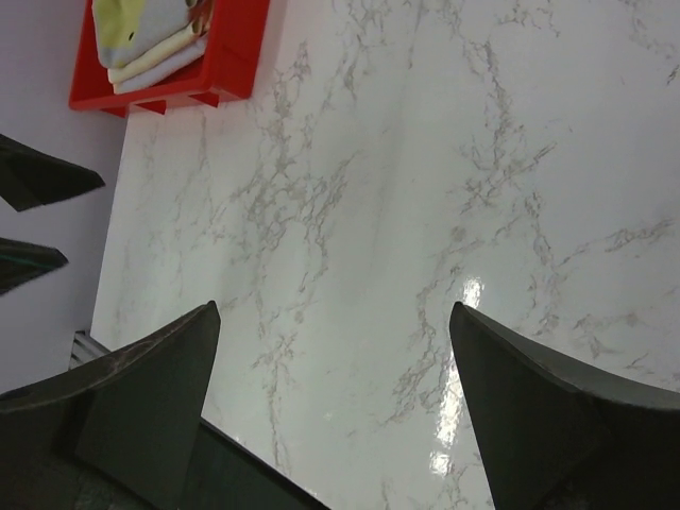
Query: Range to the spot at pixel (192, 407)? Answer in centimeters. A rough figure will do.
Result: Somewhere near 12cm.
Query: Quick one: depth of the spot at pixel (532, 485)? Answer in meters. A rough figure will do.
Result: 0.09m, roughly.
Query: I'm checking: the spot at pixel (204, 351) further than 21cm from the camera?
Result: no
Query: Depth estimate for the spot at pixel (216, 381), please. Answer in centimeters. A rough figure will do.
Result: The depth is 53cm.
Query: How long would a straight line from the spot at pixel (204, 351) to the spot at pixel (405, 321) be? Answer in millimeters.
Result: Looks like 258mm.
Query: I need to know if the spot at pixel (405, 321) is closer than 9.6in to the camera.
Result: no
